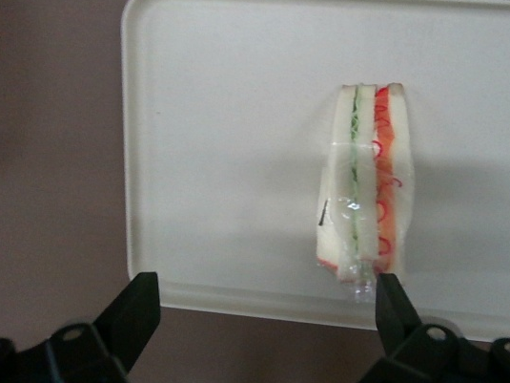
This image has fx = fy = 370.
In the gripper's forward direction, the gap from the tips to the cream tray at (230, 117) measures 143 mm.
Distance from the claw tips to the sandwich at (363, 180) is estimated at 89 mm.
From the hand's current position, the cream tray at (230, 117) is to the left.
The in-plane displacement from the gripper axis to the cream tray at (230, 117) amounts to 41 mm left and 63 mm up.
